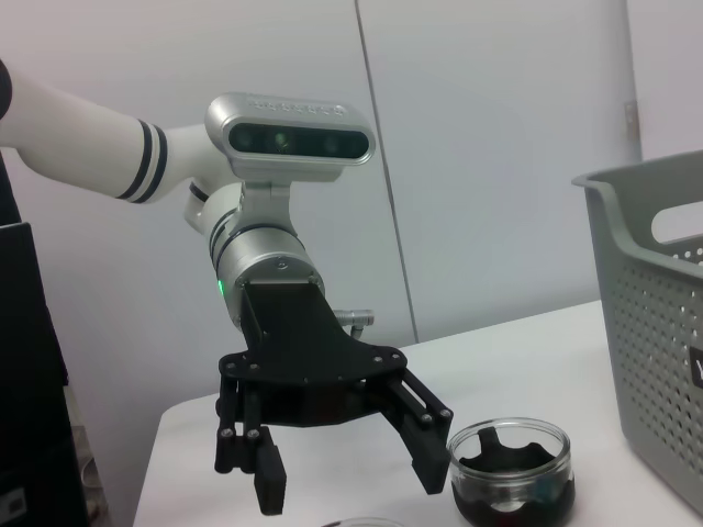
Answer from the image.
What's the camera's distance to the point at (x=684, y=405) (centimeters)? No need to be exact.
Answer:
Looks like 37 cm.
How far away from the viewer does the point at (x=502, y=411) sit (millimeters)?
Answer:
It's roughly 573 mm from the lens.
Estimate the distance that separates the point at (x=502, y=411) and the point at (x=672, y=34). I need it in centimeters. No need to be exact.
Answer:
It comes to 46 cm.
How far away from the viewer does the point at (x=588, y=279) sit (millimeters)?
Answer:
835 mm from the camera.
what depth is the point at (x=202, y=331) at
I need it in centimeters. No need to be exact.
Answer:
Around 77 cm.
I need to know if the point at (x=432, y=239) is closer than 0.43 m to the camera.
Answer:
no
